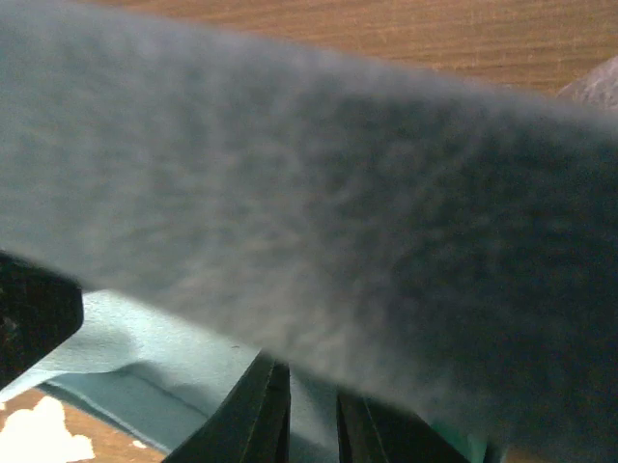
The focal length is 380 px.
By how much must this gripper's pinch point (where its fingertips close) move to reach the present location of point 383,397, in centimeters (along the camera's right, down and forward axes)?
(1.2, -0.4, -3.1)

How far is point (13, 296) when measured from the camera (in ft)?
0.256

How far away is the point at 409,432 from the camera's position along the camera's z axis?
0.055 m

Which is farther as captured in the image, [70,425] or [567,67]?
[70,425]

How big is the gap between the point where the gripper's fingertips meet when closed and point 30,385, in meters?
0.093

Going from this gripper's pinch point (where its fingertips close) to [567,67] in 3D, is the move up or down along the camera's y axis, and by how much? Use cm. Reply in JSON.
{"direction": "up", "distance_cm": 7.3}

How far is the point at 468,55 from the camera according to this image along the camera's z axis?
94mm

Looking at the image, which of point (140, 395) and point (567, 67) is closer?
point (567, 67)

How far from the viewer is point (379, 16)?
99 millimetres

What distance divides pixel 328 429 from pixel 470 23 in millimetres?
112

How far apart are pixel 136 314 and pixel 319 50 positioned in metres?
0.093

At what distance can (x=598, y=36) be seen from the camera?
0.288 ft

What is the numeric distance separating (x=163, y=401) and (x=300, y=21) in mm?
115

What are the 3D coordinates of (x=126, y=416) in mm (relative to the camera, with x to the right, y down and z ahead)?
(-51, 51, 103)

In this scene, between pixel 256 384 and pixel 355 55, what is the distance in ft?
0.278

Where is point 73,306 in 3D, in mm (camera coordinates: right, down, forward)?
(-58, 18, 91)

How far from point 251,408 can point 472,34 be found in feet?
0.325

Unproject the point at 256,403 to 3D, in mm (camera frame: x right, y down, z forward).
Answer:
(-9, 29, 63)

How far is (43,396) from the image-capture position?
124 millimetres

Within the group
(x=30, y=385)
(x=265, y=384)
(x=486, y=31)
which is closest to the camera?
(x=265, y=384)

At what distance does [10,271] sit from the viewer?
0.077 metres

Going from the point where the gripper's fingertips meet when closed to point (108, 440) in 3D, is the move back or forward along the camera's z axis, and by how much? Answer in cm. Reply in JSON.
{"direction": "forward", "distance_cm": 2.3}

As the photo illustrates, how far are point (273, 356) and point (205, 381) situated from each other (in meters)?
0.036

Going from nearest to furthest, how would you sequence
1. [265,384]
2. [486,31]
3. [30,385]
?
[265,384] < [486,31] < [30,385]

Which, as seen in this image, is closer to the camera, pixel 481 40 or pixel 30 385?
pixel 481 40

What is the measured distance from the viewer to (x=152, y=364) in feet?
0.373

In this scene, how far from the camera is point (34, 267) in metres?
0.082
